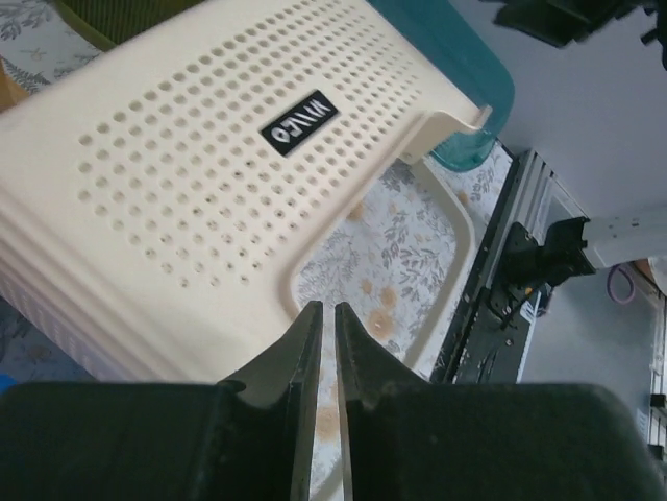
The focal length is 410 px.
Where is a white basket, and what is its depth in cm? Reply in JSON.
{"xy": [161, 230], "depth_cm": 19.7}
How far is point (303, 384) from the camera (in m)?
0.081
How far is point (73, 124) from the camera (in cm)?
19.4
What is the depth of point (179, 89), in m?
0.221
